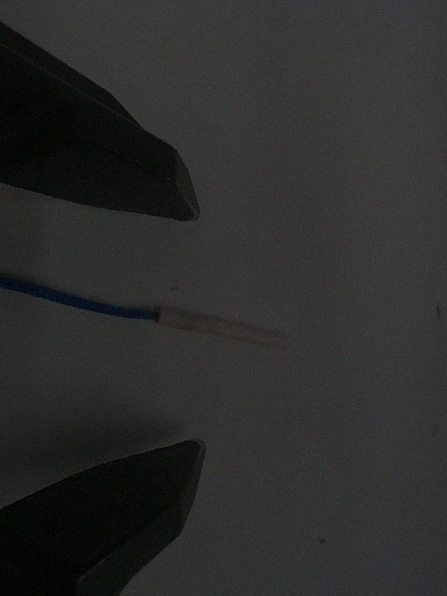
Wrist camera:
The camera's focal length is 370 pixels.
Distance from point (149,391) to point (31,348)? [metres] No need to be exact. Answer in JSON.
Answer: {"estimate_m": 0.03}
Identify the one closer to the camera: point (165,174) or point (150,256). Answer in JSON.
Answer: {"estimate": "point (165,174)"}
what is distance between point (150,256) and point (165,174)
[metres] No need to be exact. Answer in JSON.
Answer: {"estimate_m": 0.03}
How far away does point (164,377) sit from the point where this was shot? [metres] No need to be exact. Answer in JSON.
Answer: {"estimate_m": 0.11}
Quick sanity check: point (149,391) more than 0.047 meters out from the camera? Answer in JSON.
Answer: {"estimate": true}
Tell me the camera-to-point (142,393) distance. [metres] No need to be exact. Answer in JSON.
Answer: {"estimate_m": 0.10}
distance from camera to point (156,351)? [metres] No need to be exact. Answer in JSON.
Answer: {"estimate_m": 0.10}
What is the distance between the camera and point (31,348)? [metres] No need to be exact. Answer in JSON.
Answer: {"estimate_m": 0.09}
